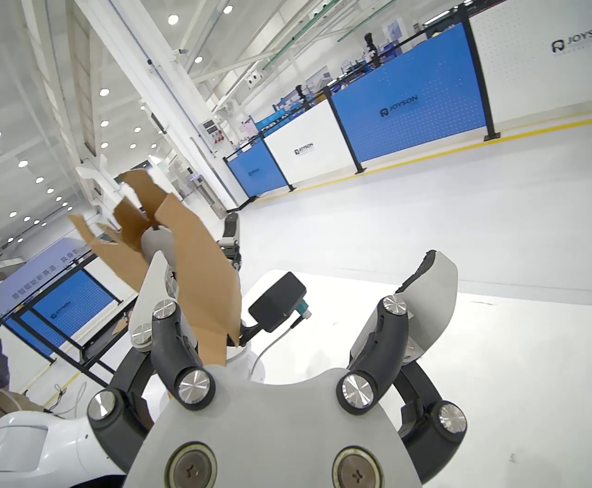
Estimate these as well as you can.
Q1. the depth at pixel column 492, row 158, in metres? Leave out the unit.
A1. 1.77

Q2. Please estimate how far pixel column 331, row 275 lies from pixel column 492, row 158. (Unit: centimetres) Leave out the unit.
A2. 175

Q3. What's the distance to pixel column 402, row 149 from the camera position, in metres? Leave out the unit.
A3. 2.65

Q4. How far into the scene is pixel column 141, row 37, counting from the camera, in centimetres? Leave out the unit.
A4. 313

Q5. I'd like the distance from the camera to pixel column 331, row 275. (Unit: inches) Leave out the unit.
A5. 68

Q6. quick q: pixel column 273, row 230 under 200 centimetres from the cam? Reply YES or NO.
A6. NO

